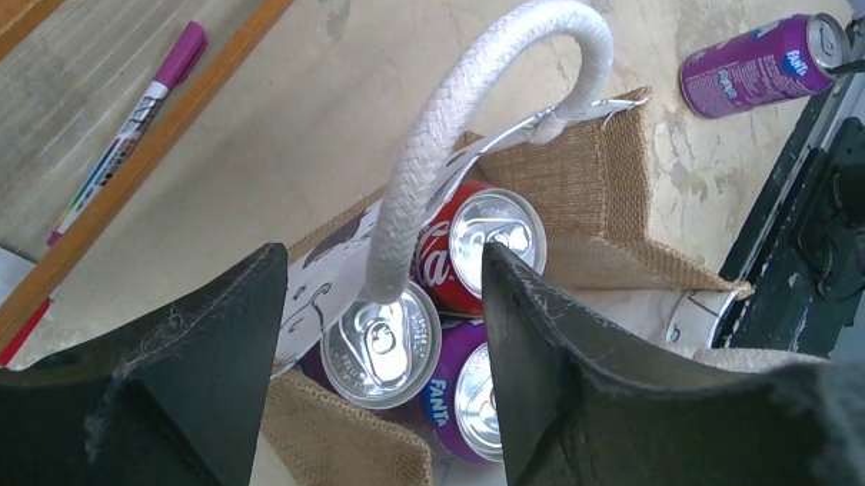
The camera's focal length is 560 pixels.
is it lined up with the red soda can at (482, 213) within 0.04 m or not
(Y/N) N
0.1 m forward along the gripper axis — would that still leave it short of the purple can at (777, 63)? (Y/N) Y
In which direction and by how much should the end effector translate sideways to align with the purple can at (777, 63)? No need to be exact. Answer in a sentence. That's 0.29 m right.
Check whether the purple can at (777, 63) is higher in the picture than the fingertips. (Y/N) Y.
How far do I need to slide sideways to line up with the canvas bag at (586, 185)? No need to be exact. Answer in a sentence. It comes to 0.10 m right.
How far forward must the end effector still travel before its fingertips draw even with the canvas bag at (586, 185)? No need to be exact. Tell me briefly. Something like 0.10 m.
